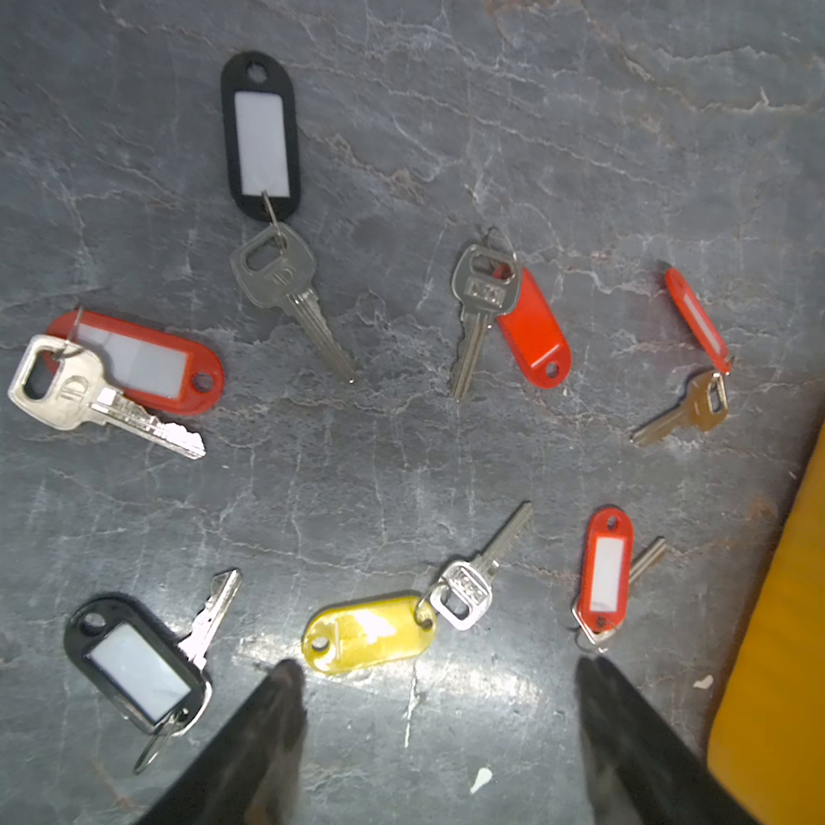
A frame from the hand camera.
How far in front of the end effector tip, along its axis, is the yellow-tagged key?
A: 5.4 centimeters
B: 1.3 centimeters
C: 2.7 centimeters
A
To center the gripper on the yellow-tagged key, go left or right?
A: right
B: left
B
How much up-down offset separates the black tag at pixel (x=254, y=75) from the TCP's approach line in the tool frame?
A: down: 11.2 centimeters
B: up: 11.2 centimeters
B
Distance from the jaw tips to the black tag at pixel (x=254, y=75) along the approach axis?
A: 11.6 centimeters
B: 5.7 centimeters
A
Tell me the sideways offset of the black tag at pixel (x=254, y=75) relative to the end effector.
A: left: 5.9 centimeters
B: right: 5.9 centimeters
A
